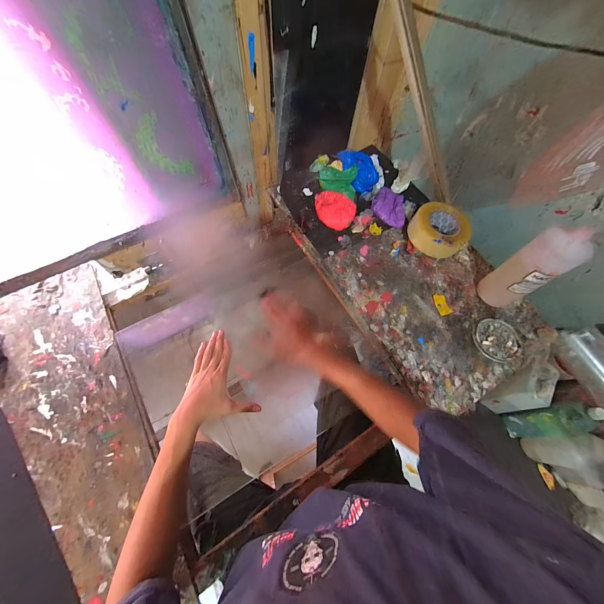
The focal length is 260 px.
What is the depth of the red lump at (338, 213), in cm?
71.5
